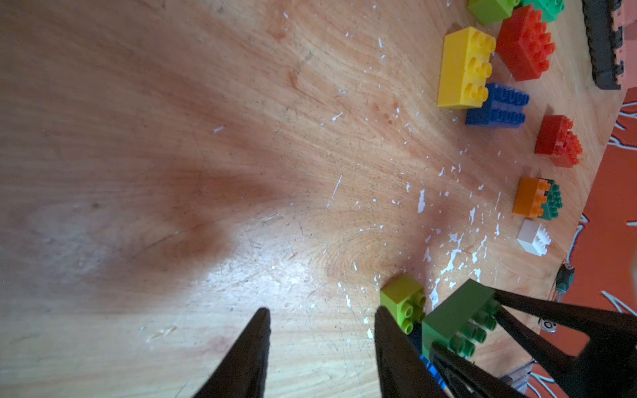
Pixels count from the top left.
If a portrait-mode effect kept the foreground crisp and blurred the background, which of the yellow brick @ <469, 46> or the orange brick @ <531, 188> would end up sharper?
the yellow brick
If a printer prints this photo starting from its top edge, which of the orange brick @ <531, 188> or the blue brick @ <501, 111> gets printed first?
the blue brick
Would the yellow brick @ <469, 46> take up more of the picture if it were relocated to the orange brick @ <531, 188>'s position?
no
